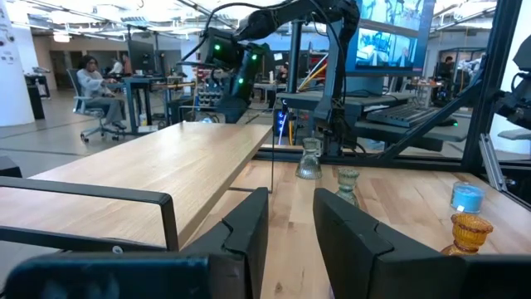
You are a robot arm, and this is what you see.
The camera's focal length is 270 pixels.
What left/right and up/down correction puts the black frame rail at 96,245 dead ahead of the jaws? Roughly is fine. left 123 millimeters; down 62 millimeters
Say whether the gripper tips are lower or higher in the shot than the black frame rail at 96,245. higher
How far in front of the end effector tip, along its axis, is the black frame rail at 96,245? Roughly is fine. about 46 millimeters
